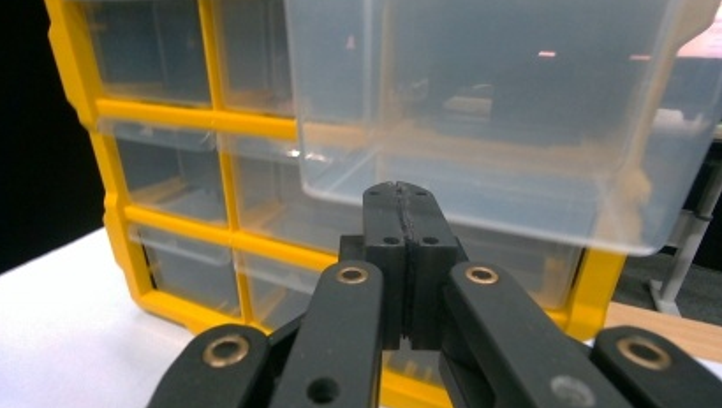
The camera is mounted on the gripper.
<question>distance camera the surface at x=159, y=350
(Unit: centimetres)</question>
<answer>Judging by eye, the surface at x=159, y=350 is 34.3 centimetres from the camera.</answer>
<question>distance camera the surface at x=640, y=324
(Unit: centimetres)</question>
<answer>Judging by eye, the surface at x=640, y=324 is 40.7 centimetres from the camera.</answer>
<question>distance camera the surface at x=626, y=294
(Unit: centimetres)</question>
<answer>Judging by eye, the surface at x=626, y=294 is 148.6 centimetres from the camera.</answer>
